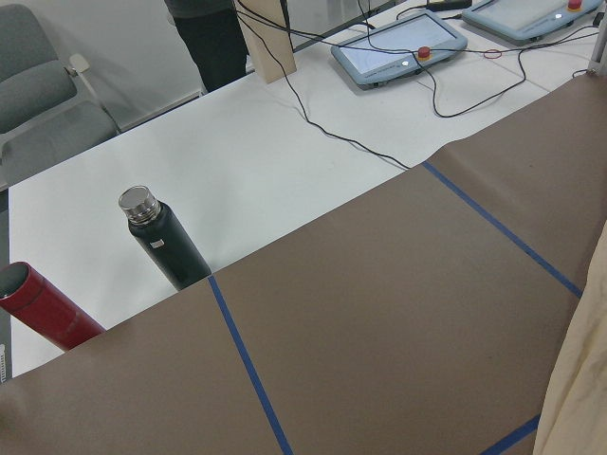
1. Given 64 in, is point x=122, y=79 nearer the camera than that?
Nope
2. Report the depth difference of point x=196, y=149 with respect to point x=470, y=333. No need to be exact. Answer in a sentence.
The difference in camera distance, point x=196, y=149 minus point x=470, y=333, is 21 in.
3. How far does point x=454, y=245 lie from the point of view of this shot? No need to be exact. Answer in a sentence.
The picture puts point x=454, y=245 at a depth of 25 in.
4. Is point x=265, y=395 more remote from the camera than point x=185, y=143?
Nope
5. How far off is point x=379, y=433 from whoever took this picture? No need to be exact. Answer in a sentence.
The distance from the camera to point x=379, y=433 is 19 in.
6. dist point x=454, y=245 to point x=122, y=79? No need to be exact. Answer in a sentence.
Going straight from point x=454, y=245 to point x=122, y=79 covers 82 in.
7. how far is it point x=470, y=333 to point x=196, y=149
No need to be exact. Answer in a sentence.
Going straight from point x=470, y=333 to point x=196, y=149 covers 31 in.
